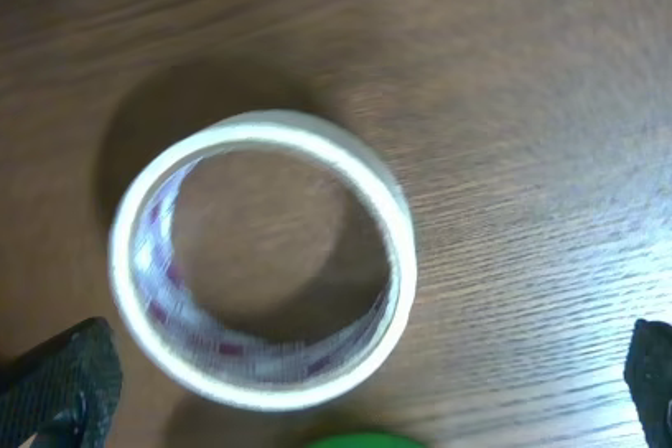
Lining my fingers up with the white tape roll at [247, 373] takes a sideways move of 43mm left.
The gripper's remaining advance to be level with the white tape roll is 57mm.
